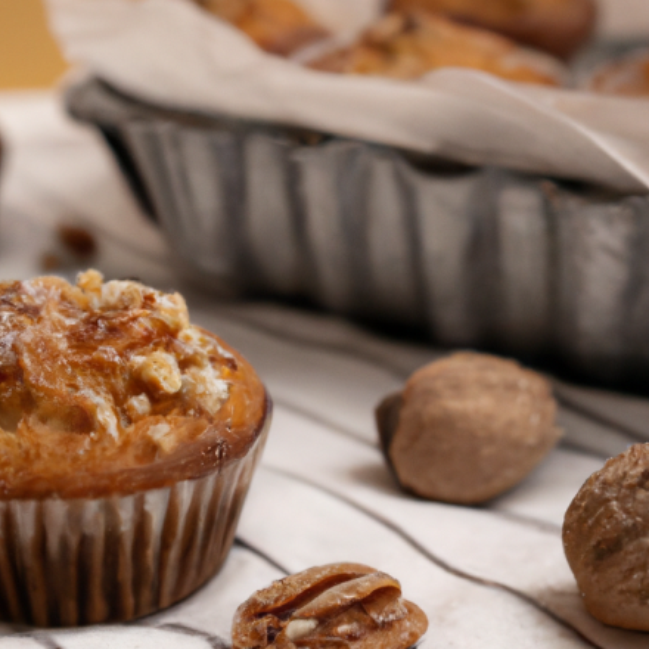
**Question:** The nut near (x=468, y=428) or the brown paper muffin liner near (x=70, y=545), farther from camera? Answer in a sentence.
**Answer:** That would be the nut.

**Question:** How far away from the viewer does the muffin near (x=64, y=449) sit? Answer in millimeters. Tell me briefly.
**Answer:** 245mm.

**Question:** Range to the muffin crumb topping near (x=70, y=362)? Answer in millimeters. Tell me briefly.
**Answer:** Around 254mm.

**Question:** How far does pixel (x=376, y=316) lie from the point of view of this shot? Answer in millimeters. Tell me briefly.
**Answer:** Approximately 378mm.

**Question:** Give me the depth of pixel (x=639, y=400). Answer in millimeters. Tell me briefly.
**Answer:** 334mm from the camera.

